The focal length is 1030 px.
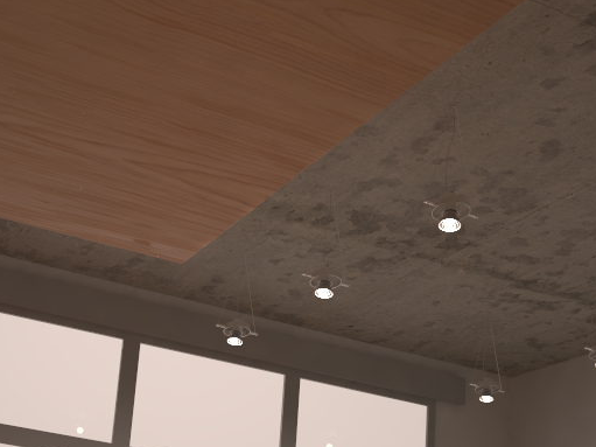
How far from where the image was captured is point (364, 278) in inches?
214

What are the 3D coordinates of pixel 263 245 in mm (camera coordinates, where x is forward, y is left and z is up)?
(5117, 171, -109)

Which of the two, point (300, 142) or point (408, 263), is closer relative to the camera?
point (300, 142)

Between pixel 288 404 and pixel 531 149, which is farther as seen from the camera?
pixel 288 404

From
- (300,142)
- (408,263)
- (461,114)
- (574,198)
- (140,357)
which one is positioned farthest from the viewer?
(140,357)

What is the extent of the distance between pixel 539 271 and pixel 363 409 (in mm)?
1508

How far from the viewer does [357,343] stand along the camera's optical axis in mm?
6358

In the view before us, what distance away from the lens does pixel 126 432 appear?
17.7ft

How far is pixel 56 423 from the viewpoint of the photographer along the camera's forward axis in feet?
17.1

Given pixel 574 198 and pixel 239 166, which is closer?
pixel 239 166

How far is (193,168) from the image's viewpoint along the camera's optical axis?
2.72 metres

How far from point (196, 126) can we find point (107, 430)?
3.20 meters

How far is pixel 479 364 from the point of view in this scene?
6.67m

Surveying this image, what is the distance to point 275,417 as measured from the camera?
5.89 meters

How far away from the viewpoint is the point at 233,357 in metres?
5.87

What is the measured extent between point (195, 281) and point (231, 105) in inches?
128

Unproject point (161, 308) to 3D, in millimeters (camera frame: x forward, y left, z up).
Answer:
(5709, 755, -465)

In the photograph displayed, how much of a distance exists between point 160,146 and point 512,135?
1854mm

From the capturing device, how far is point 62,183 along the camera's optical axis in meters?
2.83

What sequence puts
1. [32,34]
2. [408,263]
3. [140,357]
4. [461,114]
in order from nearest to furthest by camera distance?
[32,34]
[461,114]
[408,263]
[140,357]

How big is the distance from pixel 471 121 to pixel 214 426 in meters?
2.48

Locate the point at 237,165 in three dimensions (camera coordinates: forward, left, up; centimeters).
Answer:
(269, 16, 15)
